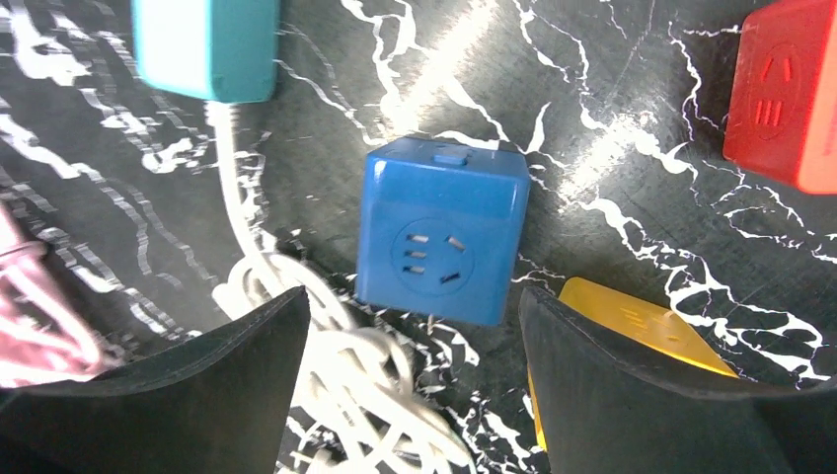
In the direction the gripper is pointing, how far off is the red cube at (x=785, y=94)? (Unit: millimeters) 43 mm
So is the teal plug at (x=205, y=44) left of the fingers, or right of them? left
how far do I still have to push forward to be even with the teal plug at (x=205, y=44)
(Unit: millimeters) 78 mm
Need to know: does aligning with the blue cube socket at (x=440, y=242) require a leftward move of the jaws? Return a boolean. false
